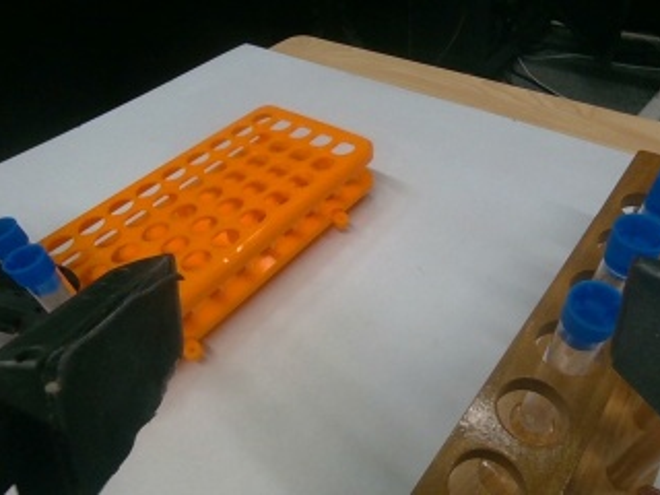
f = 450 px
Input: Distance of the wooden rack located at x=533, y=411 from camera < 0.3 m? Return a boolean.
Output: True
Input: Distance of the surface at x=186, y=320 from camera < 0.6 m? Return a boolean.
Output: True
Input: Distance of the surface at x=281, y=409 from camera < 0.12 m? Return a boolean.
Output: False
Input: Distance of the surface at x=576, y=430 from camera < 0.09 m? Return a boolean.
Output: False
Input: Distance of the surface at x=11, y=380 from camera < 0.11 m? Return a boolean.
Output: True
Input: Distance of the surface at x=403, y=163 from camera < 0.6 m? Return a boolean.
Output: True
